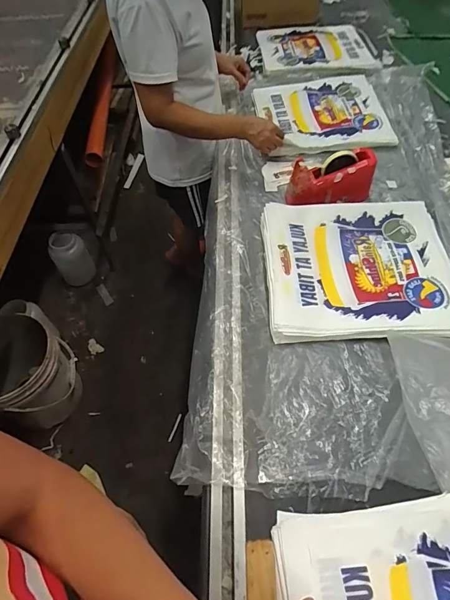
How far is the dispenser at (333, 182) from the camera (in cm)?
86.2
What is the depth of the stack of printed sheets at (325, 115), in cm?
109.3
